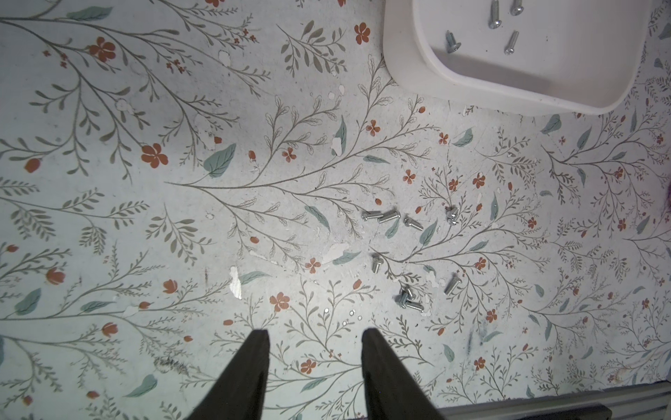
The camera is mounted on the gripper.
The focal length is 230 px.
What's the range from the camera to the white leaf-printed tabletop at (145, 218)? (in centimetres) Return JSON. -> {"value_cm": 19.3}
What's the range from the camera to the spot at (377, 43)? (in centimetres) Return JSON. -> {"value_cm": 22.0}
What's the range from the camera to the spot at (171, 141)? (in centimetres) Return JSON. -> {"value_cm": 19.0}
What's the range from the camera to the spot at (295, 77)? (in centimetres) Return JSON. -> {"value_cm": 20.6}
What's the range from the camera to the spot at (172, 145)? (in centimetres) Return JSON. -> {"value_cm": 19.1}
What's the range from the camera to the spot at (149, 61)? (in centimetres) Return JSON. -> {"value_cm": 18.0}
